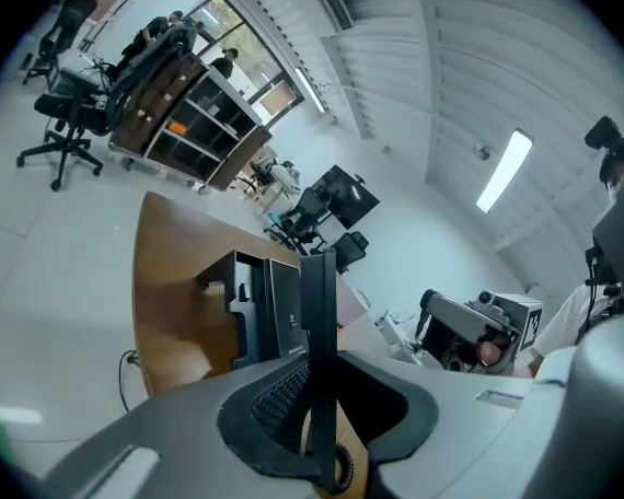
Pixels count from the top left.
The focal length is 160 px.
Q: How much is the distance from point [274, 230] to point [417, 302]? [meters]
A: Approximately 2.402 m
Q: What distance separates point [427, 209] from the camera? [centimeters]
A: Approximately 222.1 cm
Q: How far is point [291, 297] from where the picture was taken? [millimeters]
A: Approximately 199 mm
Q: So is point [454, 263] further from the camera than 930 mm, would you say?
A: Yep
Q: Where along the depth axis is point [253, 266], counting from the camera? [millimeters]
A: Approximately 172 mm
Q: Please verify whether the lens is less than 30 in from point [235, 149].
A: Nope
